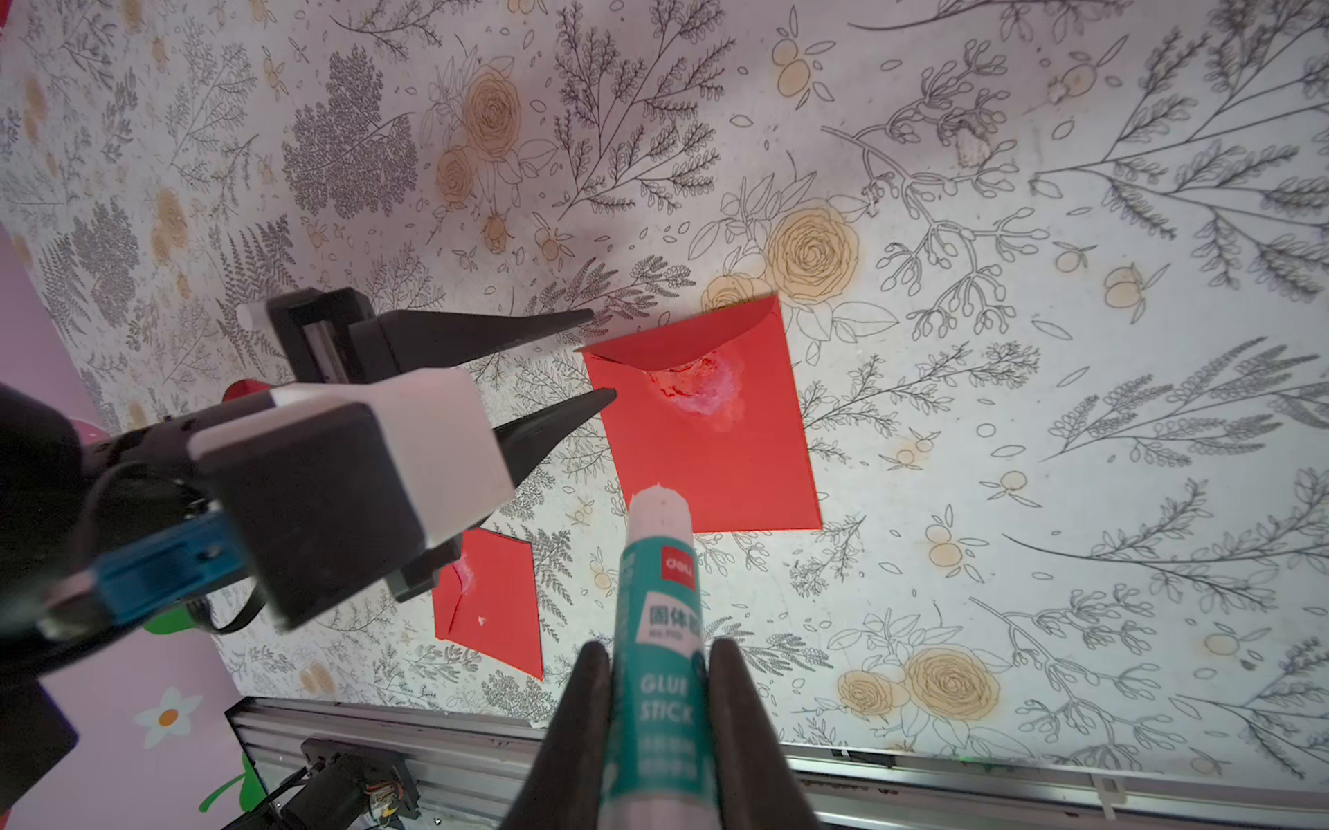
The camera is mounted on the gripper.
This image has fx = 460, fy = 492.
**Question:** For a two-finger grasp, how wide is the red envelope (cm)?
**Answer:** about 10.7cm

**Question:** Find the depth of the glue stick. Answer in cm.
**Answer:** about 8.8cm

